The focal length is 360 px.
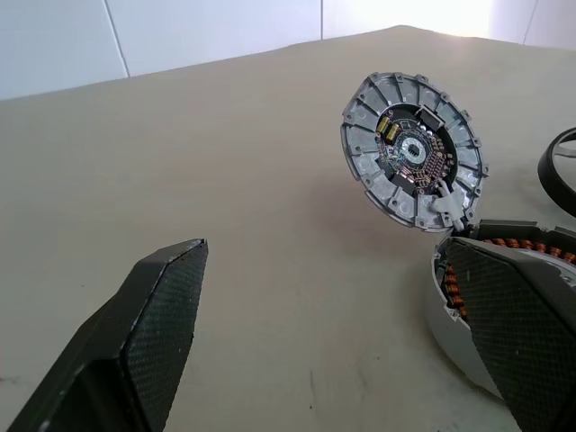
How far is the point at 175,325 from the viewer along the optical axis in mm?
76

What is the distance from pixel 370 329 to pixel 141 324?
0.418 feet

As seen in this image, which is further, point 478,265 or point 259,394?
point 259,394

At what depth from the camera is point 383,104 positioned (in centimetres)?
17.1

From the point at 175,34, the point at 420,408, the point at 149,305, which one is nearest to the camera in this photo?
the point at 149,305

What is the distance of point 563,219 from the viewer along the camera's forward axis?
22.6 cm

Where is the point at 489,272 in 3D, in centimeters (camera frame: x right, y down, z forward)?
(4.7, 1.2, 8.2)

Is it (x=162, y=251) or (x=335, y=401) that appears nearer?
(x=162, y=251)

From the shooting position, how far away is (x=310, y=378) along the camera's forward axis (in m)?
0.148

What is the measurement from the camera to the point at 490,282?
3.21 inches

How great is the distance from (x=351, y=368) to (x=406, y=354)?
0.026 metres

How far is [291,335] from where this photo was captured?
0.543 feet

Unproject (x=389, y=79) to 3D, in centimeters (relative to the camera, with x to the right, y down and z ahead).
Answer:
(5.0, -7.0, 17.2)

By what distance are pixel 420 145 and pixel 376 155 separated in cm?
2.6

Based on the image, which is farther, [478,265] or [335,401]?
[335,401]

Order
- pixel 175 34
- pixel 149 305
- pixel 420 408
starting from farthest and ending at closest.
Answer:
pixel 175 34 > pixel 420 408 > pixel 149 305

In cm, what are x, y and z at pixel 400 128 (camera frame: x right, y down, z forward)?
(5.6, -4.6, 17.4)

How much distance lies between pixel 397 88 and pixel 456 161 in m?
0.047

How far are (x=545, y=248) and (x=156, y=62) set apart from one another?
562mm

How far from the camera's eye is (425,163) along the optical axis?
0.175 metres

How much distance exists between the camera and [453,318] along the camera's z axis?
13.9 centimetres

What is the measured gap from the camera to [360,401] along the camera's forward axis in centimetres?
14.0

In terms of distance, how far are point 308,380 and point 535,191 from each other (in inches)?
8.57
